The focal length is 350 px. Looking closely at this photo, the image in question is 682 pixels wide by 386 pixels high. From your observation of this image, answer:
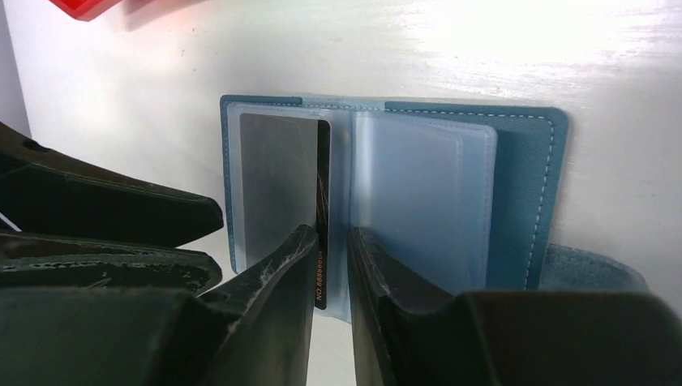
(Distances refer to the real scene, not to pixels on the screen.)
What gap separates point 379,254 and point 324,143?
5.5cm

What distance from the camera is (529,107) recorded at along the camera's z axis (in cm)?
10.3

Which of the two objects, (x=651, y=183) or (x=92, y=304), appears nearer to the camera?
(x=92, y=304)

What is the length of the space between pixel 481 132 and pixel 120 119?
300mm

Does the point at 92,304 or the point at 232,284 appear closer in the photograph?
the point at 92,304

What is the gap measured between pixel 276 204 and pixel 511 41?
0.12 metres

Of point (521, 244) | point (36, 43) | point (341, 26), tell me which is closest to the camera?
point (521, 244)

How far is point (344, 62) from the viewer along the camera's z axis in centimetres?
14.1

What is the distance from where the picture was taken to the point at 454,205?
0.12 meters

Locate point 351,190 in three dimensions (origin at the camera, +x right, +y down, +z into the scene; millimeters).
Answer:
(4, -1, 141)

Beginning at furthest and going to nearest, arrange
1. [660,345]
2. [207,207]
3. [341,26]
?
1. [207,207]
2. [341,26]
3. [660,345]

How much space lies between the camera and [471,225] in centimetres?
11.3

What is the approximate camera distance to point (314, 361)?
195mm

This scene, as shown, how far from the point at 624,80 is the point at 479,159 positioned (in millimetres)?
40

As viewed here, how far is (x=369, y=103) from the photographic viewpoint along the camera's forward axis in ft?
0.45

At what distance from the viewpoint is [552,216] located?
0.345 ft

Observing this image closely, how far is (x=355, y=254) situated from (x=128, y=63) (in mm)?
251

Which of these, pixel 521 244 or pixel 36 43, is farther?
pixel 36 43

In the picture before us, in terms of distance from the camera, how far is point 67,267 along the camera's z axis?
11.5cm

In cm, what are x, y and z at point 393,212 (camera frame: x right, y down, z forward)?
(1.9, 0.7, 13.0)

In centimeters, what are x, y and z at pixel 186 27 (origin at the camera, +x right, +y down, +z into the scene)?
(-9.2, -9.9, 20.5)

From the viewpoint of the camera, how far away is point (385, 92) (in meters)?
0.13

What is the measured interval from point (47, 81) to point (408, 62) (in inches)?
18.88
